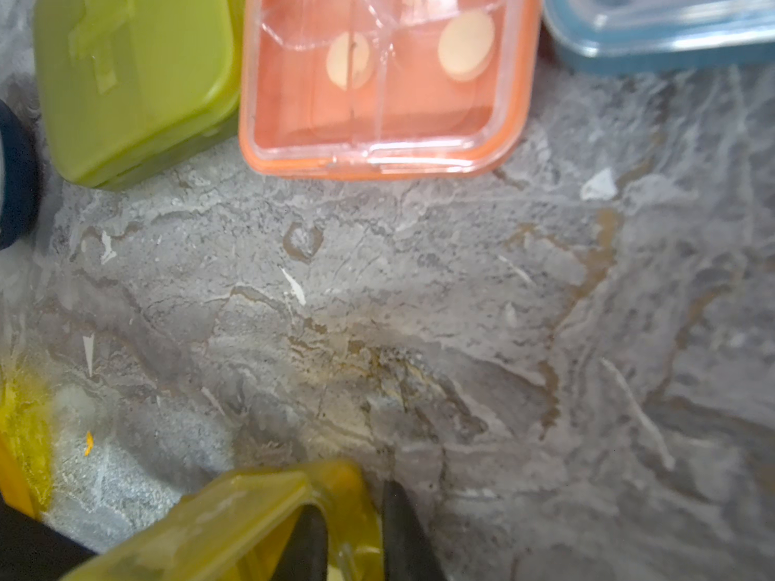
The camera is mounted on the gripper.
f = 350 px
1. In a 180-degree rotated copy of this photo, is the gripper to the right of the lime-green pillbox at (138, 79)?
no
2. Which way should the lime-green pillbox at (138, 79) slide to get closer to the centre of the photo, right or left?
right
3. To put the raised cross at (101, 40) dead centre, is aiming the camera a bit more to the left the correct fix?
yes
